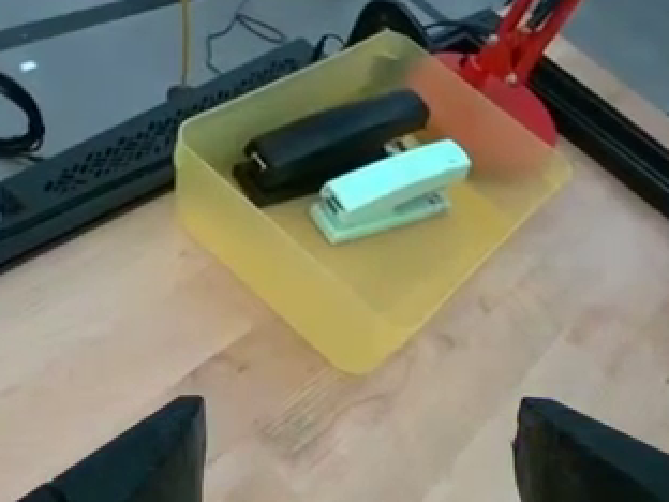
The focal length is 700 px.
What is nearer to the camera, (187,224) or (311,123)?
(187,224)

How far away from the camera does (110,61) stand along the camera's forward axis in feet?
6.920

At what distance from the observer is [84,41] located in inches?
83.48

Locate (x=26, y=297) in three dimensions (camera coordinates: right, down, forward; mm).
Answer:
(-174, 26, 380)

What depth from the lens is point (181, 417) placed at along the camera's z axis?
3.67 inches

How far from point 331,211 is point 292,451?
0.180m

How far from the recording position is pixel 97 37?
2161 mm

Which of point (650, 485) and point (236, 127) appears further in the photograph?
point (236, 127)

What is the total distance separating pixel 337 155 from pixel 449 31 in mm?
269

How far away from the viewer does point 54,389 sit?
0.351 metres

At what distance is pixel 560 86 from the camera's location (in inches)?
29.10

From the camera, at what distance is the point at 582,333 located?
52.9 cm

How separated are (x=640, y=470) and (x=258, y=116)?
42.7 centimetres

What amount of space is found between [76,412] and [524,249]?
37.2 cm

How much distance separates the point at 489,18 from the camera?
0.724m

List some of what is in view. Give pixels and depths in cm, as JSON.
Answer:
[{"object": "pale green stapler", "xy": [393, 187], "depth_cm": 49.1}, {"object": "black stapler", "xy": [329, 134], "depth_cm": 49.6}]

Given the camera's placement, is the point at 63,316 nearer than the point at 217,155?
Yes

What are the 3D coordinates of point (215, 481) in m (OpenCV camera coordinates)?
(-0.062, 0.120, 0.351)
